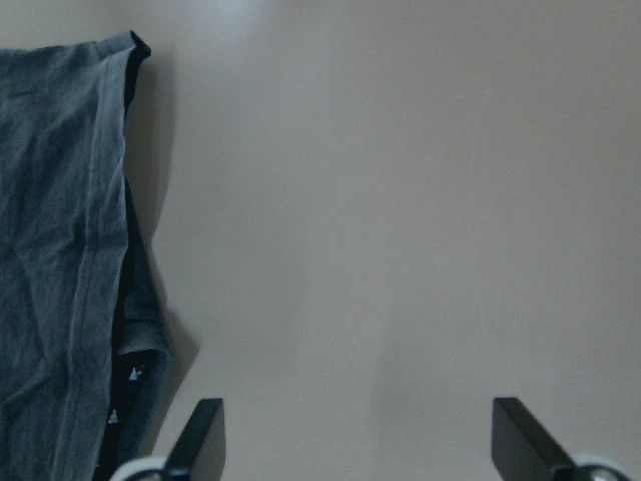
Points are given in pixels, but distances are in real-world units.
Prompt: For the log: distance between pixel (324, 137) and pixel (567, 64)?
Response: 0.187 m

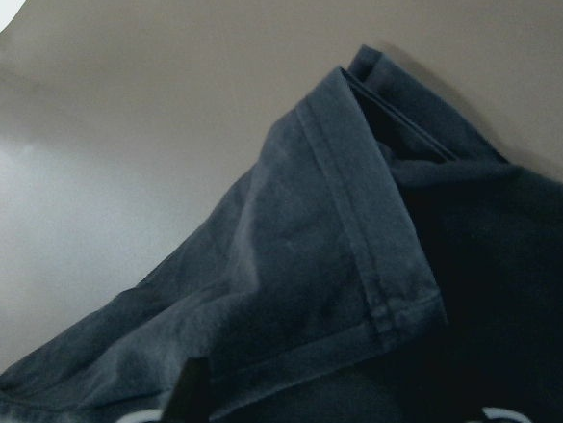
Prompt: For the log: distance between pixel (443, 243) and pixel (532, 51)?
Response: 0.090 m

